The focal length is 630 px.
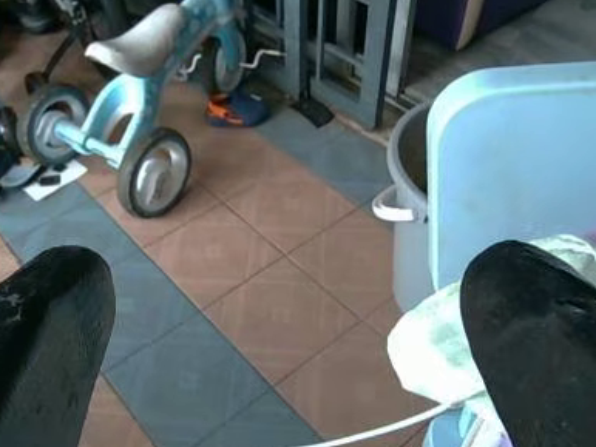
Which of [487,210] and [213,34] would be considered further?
[213,34]

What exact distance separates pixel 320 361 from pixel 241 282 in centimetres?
20.3

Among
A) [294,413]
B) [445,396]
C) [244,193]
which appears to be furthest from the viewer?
[244,193]

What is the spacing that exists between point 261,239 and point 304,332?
214mm

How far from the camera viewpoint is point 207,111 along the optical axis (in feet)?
4.547

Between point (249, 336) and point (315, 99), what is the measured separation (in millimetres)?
627

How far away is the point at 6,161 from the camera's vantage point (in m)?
1.267

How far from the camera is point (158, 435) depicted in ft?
2.953

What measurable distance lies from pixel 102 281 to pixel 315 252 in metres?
1.033

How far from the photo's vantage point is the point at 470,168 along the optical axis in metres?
0.404

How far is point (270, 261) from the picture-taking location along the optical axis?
3.651 feet

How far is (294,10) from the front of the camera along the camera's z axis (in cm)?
129.1

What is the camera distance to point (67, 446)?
7.8 cm

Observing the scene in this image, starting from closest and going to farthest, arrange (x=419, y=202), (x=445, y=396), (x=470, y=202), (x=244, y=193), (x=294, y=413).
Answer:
(x=445, y=396)
(x=470, y=202)
(x=419, y=202)
(x=294, y=413)
(x=244, y=193)

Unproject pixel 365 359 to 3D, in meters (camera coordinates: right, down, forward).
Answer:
(0.104, 0.215, 0.982)

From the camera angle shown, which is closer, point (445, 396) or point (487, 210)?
point (445, 396)

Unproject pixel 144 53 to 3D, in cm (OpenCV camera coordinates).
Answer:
(-28.8, -31.8, 115.5)

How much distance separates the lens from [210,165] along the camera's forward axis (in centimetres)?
128.4

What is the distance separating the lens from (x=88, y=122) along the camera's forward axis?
3.998 ft

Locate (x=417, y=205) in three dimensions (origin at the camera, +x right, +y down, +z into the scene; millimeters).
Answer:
(150, -22, 802)

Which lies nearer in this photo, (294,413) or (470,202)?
(470,202)

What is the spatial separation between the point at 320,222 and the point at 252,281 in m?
0.181

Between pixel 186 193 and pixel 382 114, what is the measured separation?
1.454 ft
